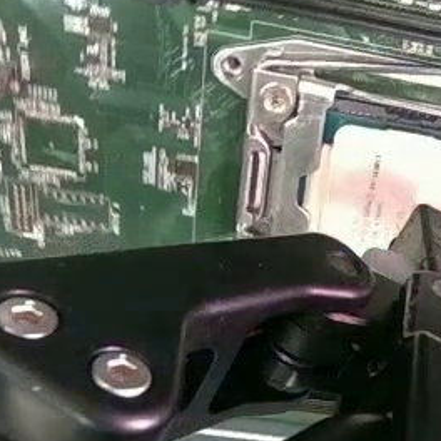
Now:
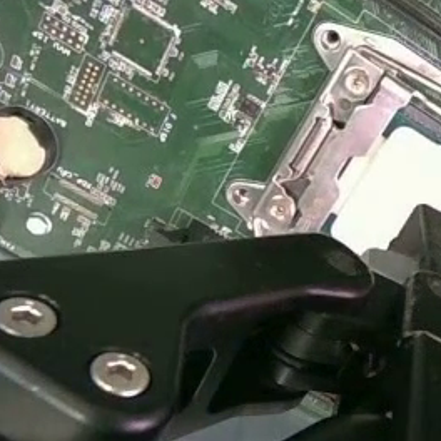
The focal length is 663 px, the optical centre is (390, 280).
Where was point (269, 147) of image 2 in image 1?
[222, 198]
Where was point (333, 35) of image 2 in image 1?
[233, 61]
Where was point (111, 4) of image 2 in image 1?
[5, 121]
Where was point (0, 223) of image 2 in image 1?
hidden
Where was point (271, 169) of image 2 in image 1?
[232, 219]
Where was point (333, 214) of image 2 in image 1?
hidden
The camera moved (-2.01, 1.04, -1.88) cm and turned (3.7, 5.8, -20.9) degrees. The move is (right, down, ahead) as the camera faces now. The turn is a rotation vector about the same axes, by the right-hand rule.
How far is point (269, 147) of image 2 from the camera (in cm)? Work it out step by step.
In image 1: (222, 198)
Lens distortion: small
Corrected for the turn = (222, 198) rotated by (-3.7, -5.8, 20.9) degrees = (186, 171)
Disparity in x = 186 - 269 = -83 px
Pixels from centre = 186 - 390 = -204 px
Depth = (focal length · move right - pixels from centre · move ahead) / disparity = (663 · (-2.01) - (-204) · (-1.88)) / (-83) = (-1332.63 - 383.52) / (-83) = -1716.15 / (-83) = 20.7 cm
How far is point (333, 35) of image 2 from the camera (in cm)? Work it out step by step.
In image 1: (233, 61)
Lens distortion: small
Corrected for the turn = (233, 61) rotated by (-3.7, -5.8, 20.9) degrees = (248, 49)
Disparity in x = 248 - 333 = -85 px
Pixels from centre = 248 - 390 = -142 px
Depth = (focal length · move right - pixels from centre · move ahead) / disparity = (663 · (-2.01) - (-142) · (-1.88)) / (-85) = (-1332.63 - 266.96) / (-85) = -1599.59 / (-85) = 18.8 cm
